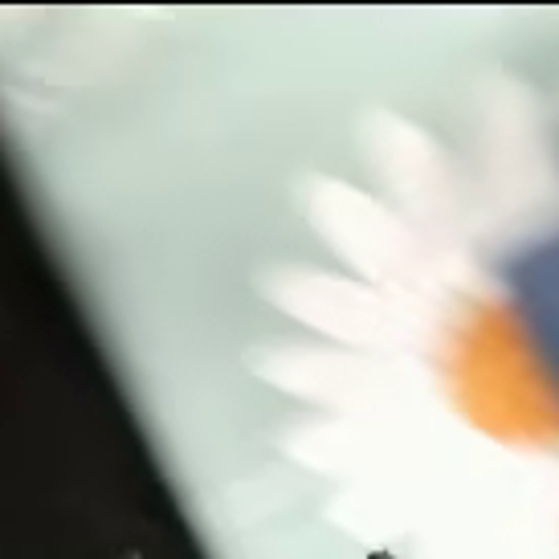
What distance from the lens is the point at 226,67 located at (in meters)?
0.21

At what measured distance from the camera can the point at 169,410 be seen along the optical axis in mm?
244

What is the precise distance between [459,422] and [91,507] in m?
0.11

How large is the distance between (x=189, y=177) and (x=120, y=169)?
0.061 feet

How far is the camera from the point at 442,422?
21.8 cm

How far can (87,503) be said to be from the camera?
263 millimetres

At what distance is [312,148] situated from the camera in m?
0.21

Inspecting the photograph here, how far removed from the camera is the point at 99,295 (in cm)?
24.2

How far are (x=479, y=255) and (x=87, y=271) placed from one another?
99mm

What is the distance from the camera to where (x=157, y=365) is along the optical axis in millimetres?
242

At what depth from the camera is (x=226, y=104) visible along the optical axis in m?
0.22

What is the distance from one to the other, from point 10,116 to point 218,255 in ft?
0.21

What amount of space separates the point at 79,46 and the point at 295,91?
0.05 m

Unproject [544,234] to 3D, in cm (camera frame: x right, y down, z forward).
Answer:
(5.5, -0.9, 19.8)

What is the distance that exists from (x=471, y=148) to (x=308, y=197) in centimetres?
3.7

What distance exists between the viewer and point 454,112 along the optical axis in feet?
0.65

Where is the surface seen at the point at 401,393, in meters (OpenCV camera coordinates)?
(0.029, 0.027, 0.219)

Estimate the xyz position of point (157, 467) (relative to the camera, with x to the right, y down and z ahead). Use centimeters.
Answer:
(-3.3, 5.1, 25.1)
